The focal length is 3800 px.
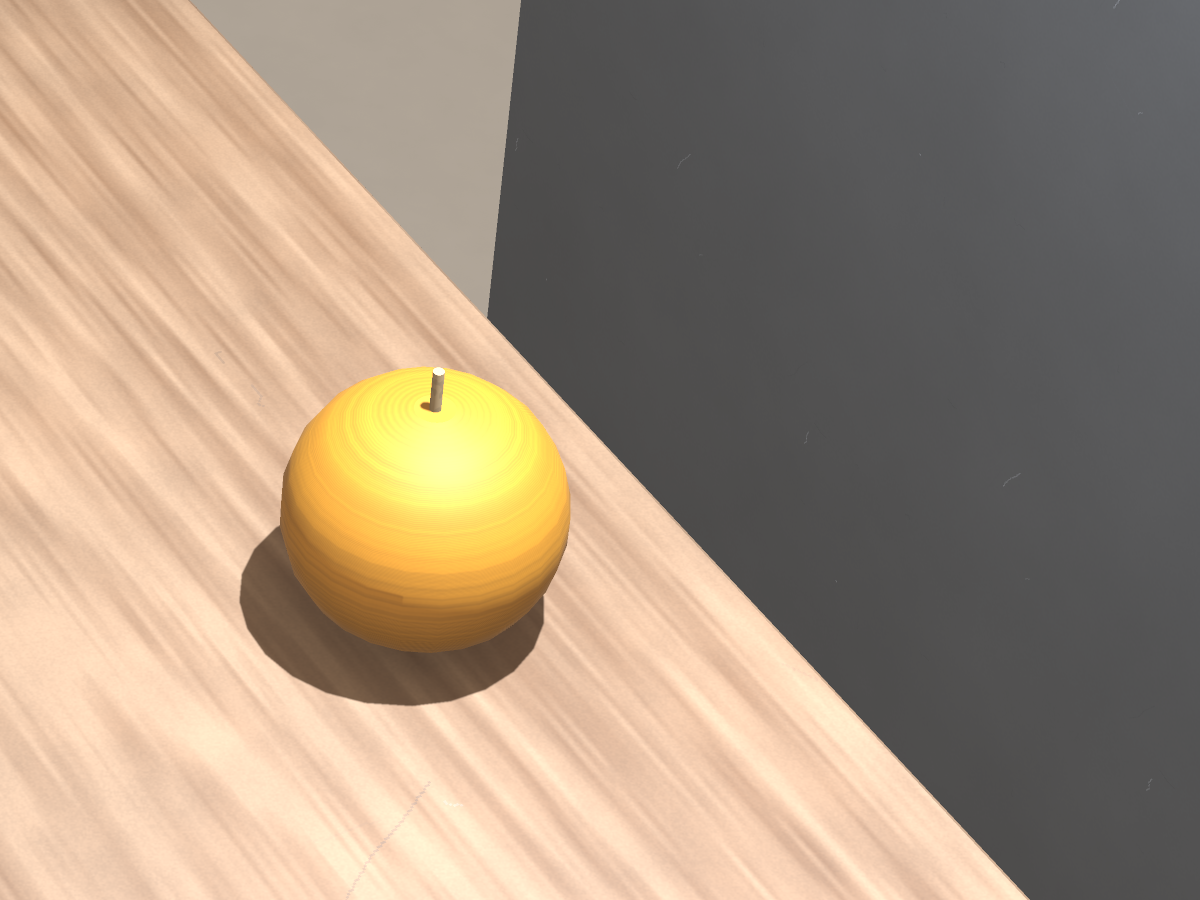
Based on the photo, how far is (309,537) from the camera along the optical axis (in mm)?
786

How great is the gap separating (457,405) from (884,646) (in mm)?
315

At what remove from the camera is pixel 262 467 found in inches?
33.58

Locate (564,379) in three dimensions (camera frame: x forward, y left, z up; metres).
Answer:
(1.187, 0.011, 0.022)

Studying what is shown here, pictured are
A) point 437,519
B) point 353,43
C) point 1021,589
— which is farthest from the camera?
point 353,43

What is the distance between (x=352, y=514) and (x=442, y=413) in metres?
0.029

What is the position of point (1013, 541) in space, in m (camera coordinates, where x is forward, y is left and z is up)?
(1.005, -0.109, -0.024)

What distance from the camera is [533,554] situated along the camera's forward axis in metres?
0.788

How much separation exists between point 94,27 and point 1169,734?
0.329 metres

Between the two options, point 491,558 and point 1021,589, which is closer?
point 491,558

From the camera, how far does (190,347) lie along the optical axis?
0.882m

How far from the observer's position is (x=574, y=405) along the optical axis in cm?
118.7

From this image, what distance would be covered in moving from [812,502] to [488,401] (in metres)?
0.305

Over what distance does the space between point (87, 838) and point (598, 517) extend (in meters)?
0.149

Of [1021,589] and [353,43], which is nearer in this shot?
[1021,589]

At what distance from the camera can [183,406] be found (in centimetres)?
86.6

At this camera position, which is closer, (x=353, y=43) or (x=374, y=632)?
(x=374, y=632)

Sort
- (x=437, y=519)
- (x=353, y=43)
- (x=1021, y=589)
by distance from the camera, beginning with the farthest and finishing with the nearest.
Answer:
(x=353, y=43)
(x=1021, y=589)
(x=437, y=519)

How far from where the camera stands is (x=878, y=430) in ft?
3.426

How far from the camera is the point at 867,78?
3.270 feet

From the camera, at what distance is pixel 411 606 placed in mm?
782

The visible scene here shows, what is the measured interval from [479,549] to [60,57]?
0.245 meters

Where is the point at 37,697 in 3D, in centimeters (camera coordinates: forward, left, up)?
(79.2, 11.7, -5.2)
